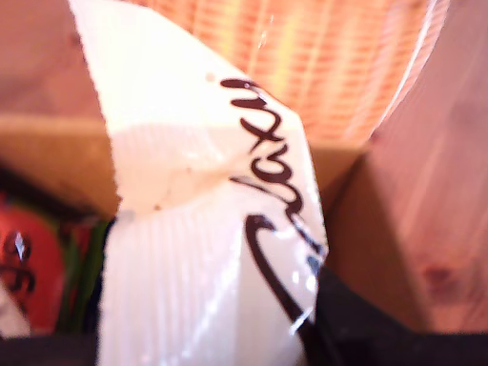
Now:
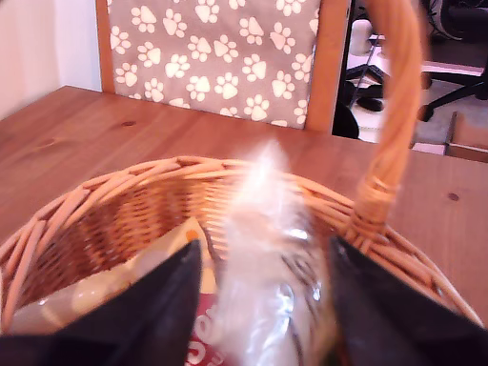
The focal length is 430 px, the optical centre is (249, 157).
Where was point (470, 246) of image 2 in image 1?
[462, 30]
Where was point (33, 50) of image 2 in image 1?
out of view
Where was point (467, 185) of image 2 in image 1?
[477, 0]
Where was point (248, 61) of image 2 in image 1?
out of view
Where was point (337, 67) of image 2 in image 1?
out of view
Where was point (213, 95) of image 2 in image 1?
out of view
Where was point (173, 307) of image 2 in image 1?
on the gripper
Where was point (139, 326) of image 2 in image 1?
on the gripper
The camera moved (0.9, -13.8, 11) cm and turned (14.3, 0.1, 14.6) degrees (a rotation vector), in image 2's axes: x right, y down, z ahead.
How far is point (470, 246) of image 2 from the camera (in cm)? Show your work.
Same point in image 1: (462, 30)
Lens distortion: small
Corrected for the turn = (462, 30) rotated by (-14.3, -0.1, -14.6) degrees = (426, 94)
Shift in y = 94 - 246 = -152 px
Pixels from centre = 94 - 157 = -63 px
Depth = (focal length · move down - pixels from centre · move ahead) / shift = (430 · (-13.8) - (-63) · 11) / (-152) = (-5934 - (-693)) / (-152) = -5241 / (-152) = 34.5 cm
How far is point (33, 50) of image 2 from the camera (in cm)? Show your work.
Same point in image 1: out of view, so can't triangulate
Depth by eye ≈ 56.6 cm
